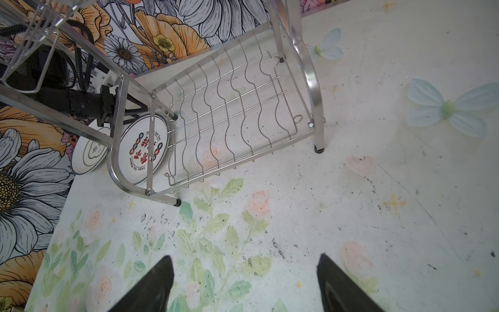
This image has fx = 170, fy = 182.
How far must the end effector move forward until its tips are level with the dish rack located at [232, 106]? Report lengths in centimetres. 35.5
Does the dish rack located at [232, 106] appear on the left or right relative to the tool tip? left
